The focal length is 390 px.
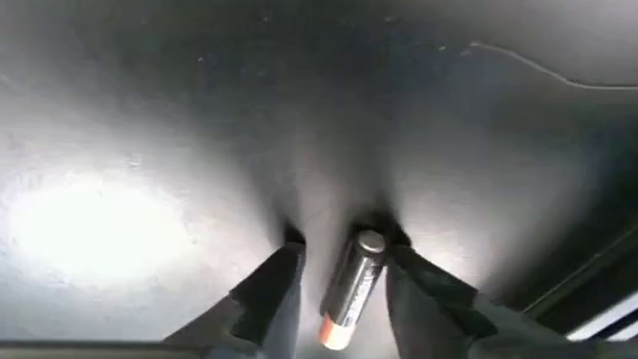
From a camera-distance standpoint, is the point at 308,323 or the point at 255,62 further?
the point at 308,323

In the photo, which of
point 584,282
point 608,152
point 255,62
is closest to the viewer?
point 255,62

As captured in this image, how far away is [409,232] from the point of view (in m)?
0.104

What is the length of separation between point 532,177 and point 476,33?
0.041m

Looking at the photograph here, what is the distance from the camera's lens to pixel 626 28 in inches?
3.07

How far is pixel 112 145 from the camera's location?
81mm

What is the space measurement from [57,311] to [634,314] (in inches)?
6.64

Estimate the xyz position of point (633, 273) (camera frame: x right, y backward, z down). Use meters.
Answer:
(0.086, -0.109, 0.026)

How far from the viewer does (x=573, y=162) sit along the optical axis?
3.76 inches

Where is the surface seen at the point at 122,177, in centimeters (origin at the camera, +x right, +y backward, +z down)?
(-4.4, -8.5, -0.1)

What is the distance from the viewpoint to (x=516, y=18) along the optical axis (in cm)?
7.5

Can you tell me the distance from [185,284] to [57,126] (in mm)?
53

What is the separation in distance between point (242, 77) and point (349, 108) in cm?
2.2

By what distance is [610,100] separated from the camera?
87 mm

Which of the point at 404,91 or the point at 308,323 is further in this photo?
the point at 308,323

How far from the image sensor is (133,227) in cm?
9.3

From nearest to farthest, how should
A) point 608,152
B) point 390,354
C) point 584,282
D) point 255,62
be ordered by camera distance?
point 255,62 → point 608,152 → point 584,282 → point 390,354

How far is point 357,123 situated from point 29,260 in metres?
0.091

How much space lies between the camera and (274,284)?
7.9 cm

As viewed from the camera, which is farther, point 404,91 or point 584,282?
point 584,282

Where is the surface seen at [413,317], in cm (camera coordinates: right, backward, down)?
(2.0, -8.3, 2.9)

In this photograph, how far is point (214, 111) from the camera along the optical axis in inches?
3.07

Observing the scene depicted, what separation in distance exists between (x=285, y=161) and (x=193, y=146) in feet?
0.065
